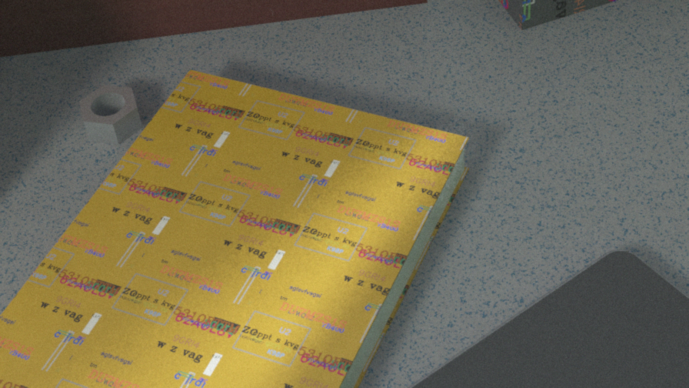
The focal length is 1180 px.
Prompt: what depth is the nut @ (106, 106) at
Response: It's about 22.4 inches away.

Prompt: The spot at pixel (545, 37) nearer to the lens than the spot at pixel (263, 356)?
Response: no

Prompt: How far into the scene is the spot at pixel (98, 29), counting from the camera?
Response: The depth is 23.8 inches.

